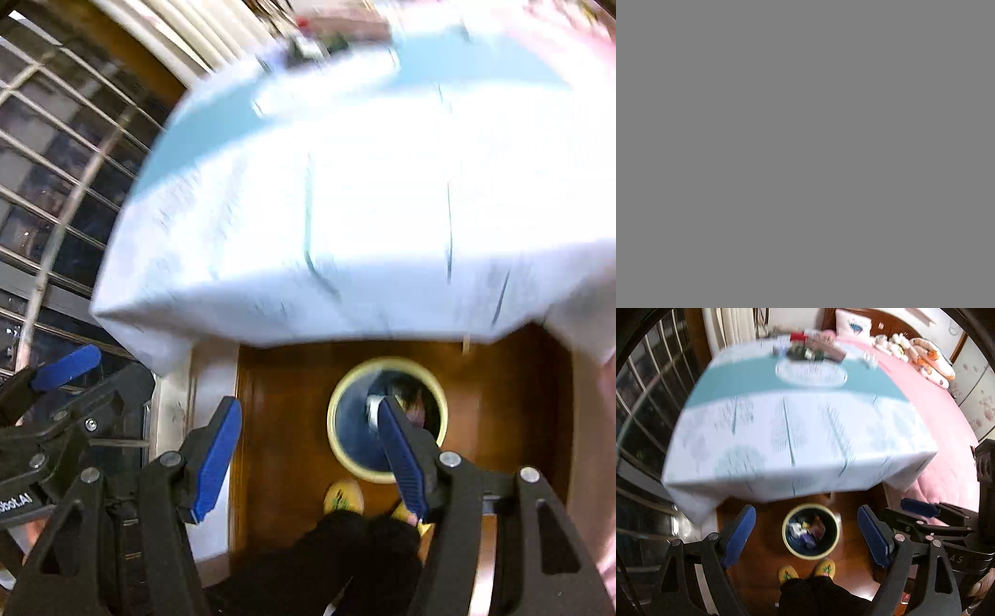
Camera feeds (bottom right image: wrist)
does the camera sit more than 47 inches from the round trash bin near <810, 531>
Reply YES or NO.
NO
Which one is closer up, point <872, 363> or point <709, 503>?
In the comparison between point <872, 363> and point <709, 503>, the closer to the camera is point <709, 503>.
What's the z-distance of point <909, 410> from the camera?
The distance from the camera to point <909, 410> is 12.9 inches.
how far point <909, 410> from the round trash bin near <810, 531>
The direct distance between point <909, 410> and the round trash bin near <810, 531> works out to 27.9 inches.
